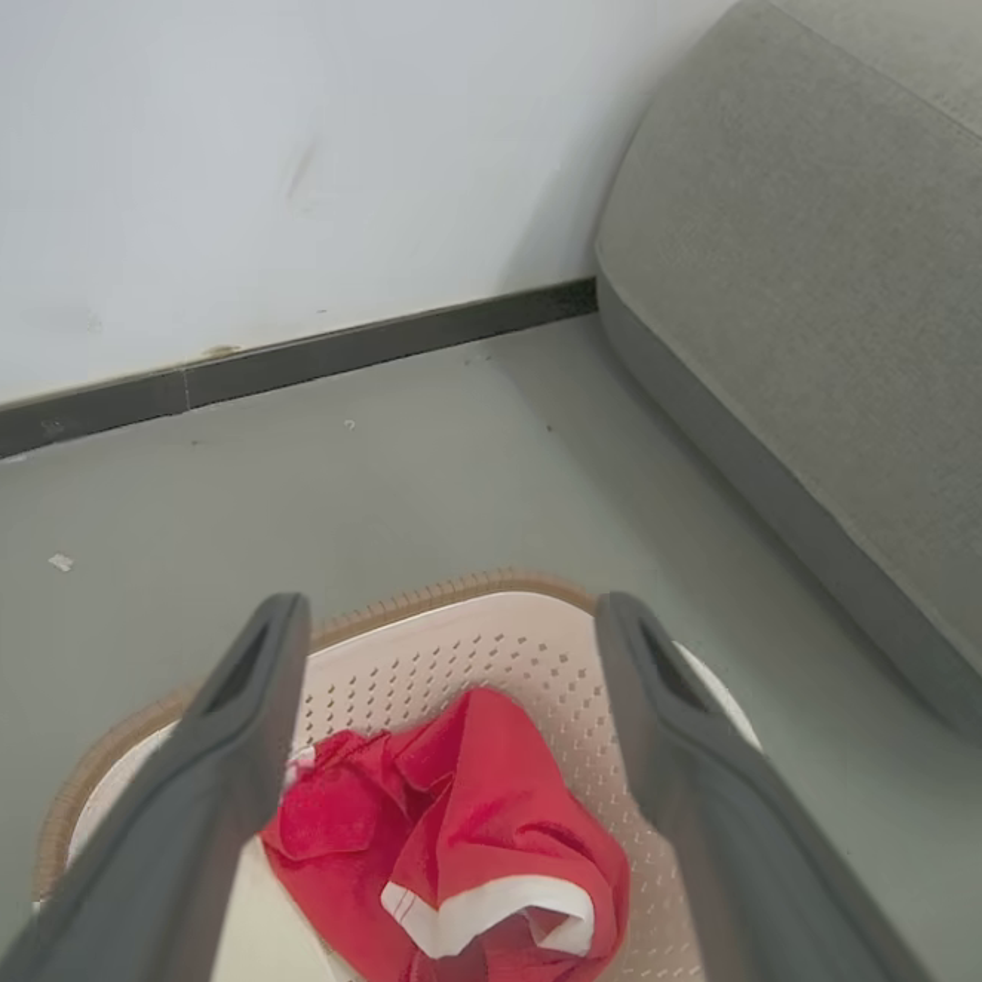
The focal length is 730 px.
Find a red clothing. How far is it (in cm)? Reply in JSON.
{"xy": [450, 870], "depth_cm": 33.1}
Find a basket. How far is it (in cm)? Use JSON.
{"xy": [490, 628], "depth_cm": 38.4}
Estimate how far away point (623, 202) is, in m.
0.586
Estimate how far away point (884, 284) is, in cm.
42.7
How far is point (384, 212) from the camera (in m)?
0.547
